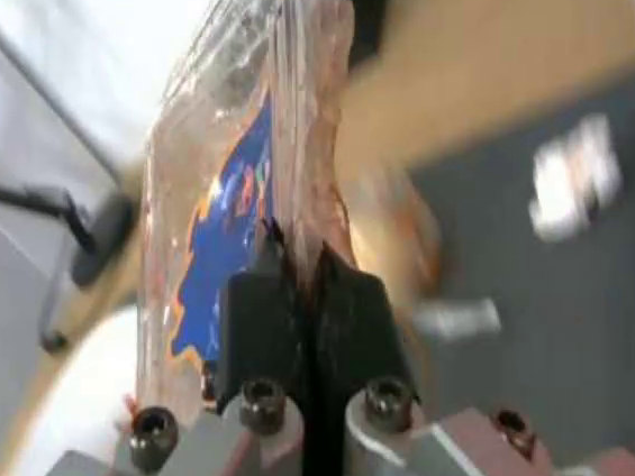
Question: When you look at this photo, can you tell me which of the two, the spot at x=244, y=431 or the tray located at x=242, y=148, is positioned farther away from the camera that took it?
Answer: tray located at x=242, y=148

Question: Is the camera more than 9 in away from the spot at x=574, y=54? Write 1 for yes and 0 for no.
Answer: 1

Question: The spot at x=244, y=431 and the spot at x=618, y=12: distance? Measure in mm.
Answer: 466

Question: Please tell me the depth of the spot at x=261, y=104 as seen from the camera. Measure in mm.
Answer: 157

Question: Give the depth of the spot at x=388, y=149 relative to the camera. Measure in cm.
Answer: 55.0

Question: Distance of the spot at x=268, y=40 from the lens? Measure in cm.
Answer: 16.0

